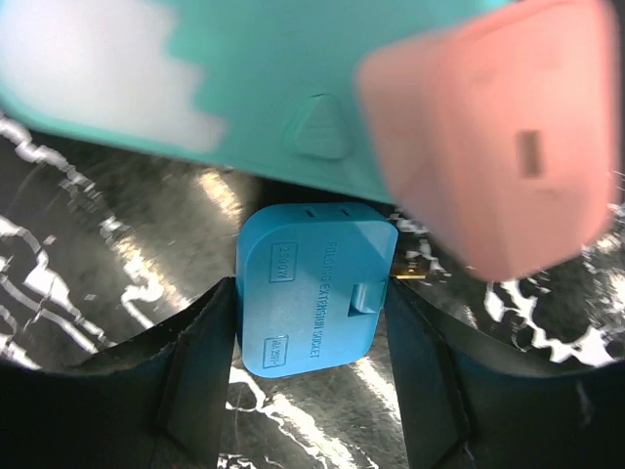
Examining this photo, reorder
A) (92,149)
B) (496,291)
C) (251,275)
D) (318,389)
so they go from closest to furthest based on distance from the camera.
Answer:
(251,275) → (92,149) → (496,291) → (318,389)

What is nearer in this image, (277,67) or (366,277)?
(277,67)

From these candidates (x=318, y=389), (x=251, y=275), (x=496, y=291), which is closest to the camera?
(x=251, y=275)

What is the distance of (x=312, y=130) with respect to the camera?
3.56 inches

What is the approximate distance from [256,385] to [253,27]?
0.158 meters

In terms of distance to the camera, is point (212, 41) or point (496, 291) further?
point (496, 291)

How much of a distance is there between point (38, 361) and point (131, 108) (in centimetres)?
16.3

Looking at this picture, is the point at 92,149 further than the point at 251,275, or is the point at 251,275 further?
the point at 92,149

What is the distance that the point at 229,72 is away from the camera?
8.3 centimetres

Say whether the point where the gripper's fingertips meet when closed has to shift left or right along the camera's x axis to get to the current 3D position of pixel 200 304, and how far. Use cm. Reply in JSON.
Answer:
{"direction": "left", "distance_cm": 3.2}

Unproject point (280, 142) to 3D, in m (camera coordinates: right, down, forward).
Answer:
(-0.008, -0.023, 0.091)

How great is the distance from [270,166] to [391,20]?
4.2 centimetres

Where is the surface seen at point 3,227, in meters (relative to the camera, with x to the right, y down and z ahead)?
(-0.126, -0.005, 0.152)

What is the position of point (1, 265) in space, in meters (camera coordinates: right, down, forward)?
(-0.133, 0.011, 0.160)

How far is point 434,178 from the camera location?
6.4 centimetres

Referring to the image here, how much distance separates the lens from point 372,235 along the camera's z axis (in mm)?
124

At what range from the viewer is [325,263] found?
0.403 ft

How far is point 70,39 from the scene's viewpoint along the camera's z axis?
0.255 ft

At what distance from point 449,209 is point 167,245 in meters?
0.123

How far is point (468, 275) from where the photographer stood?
0.156 metres

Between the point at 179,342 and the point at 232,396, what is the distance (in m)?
0.022

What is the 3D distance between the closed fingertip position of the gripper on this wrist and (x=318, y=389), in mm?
66

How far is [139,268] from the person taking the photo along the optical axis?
0.159m

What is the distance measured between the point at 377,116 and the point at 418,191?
20 millimetres

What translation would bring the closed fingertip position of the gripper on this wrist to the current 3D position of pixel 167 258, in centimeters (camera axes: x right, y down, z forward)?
(-5.9, -1.1, 0.7)

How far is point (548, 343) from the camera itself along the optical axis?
0.560ft

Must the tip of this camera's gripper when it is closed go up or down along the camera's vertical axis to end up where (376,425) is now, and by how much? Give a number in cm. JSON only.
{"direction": "down", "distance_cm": 7.7}
